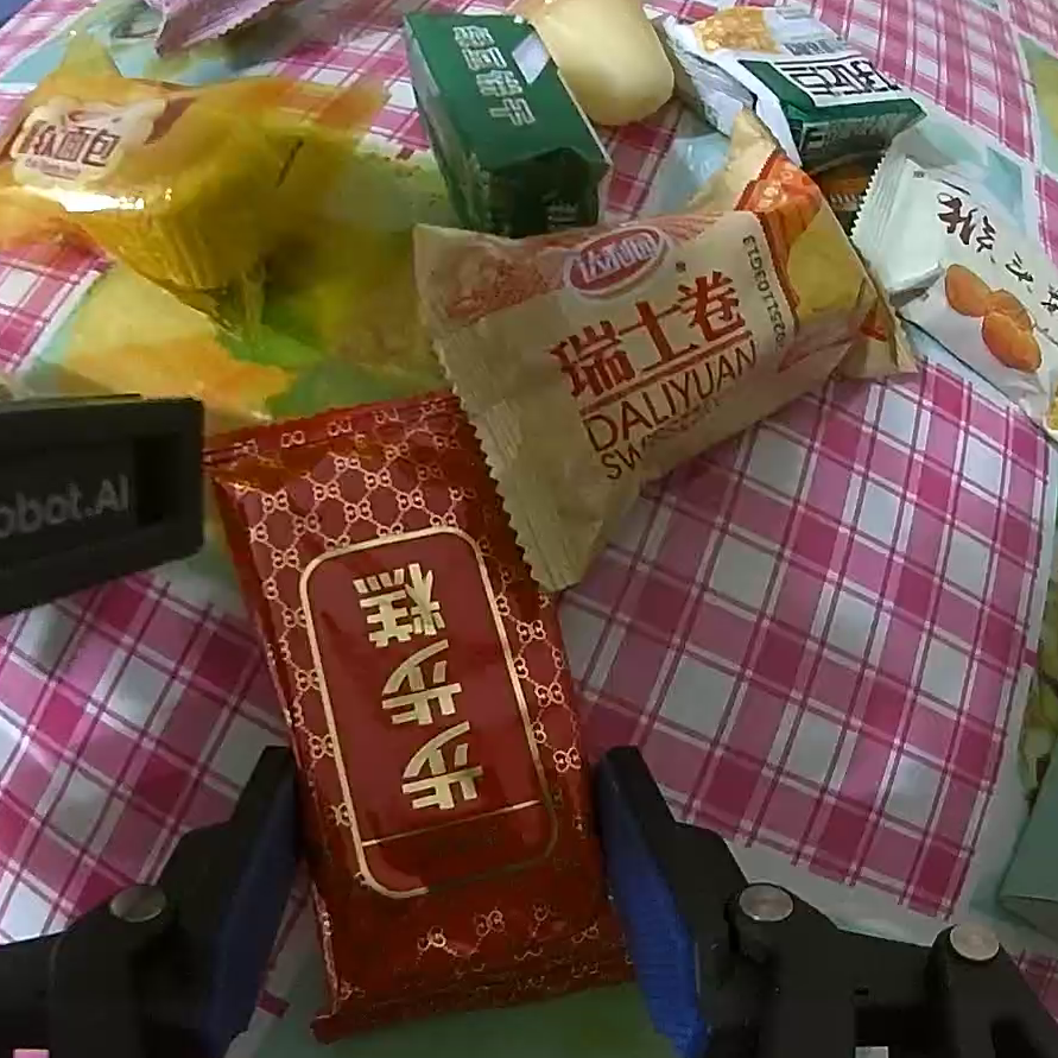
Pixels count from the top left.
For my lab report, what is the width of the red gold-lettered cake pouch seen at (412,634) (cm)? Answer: About 4.5 centimeters.
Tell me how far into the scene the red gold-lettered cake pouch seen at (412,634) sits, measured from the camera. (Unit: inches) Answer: About 4.6 inches.
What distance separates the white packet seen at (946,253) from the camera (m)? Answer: About 0.132 meters.
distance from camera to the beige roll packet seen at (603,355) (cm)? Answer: About 10.9 centimeters.
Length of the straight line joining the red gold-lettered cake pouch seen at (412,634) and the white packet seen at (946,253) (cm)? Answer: About 15.3 centimeters.
